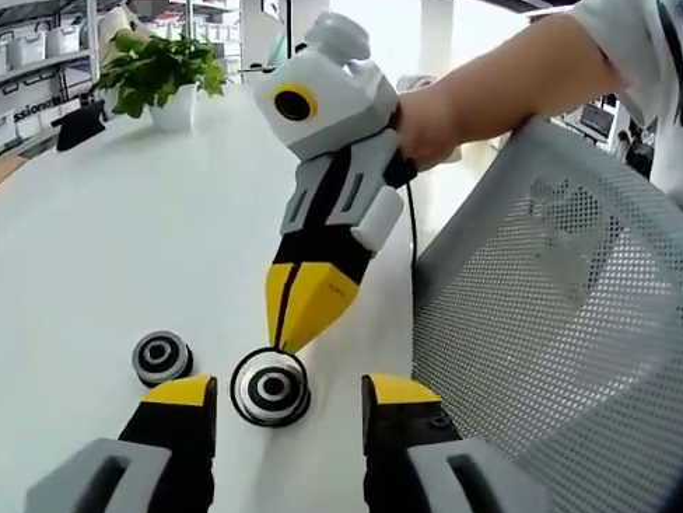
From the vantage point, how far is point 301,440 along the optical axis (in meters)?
0.154

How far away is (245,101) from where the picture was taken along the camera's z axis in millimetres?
998

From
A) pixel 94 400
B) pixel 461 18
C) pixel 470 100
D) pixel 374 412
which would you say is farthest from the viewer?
pixel 461 18

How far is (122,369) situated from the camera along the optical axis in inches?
6.45

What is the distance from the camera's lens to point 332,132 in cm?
16.8

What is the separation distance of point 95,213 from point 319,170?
0.365 meters

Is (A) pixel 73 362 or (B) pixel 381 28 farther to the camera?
(B) pixel 381 28

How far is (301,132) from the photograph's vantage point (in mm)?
172

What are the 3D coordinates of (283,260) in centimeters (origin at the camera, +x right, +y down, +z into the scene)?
(-3.3, 0.2, 16.7)

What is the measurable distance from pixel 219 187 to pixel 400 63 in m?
5.166

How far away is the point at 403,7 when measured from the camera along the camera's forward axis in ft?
12.052

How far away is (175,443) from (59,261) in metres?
0.342

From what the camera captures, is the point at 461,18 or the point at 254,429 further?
the point at 461,18

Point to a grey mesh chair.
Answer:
(560, 321)

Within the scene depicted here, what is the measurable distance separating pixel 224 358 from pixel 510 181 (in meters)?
0.270

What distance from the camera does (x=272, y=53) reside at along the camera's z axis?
163.2 centimetres

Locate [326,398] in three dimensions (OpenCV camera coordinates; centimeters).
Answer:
(-0.7, 9.3, 17.9)

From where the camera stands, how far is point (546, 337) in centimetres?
15.3
